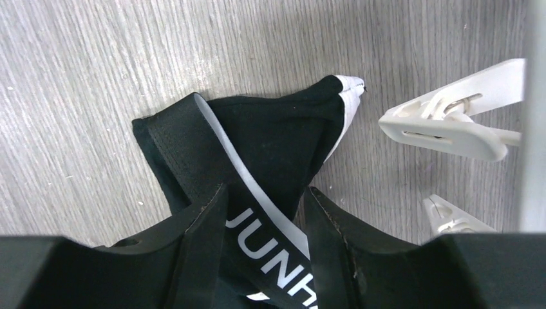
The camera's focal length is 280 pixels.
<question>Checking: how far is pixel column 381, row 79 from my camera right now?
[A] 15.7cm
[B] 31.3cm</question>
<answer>A</answer>
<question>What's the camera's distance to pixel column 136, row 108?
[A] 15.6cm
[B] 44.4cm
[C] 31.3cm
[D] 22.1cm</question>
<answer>A</answer>
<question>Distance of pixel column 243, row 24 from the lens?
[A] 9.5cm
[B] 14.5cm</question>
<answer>B</answer>
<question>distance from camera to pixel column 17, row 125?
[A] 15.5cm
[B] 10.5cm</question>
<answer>A</answer>
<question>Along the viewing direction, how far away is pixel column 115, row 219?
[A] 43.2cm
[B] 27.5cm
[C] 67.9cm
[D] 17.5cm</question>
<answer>D</answer>
